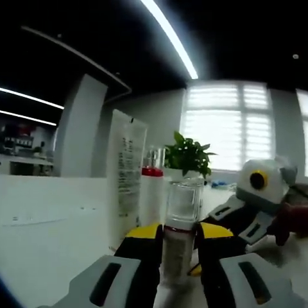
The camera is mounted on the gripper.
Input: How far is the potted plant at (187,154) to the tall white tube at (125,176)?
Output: 71.8 cm
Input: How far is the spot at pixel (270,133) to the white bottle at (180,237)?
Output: 250.1 cm
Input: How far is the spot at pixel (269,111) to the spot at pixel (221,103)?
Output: 93.0 cm
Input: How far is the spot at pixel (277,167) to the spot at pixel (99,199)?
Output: 49.6 cm
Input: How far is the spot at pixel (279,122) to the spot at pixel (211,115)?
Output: 129.6 cm
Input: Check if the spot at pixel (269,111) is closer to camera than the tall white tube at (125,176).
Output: nope
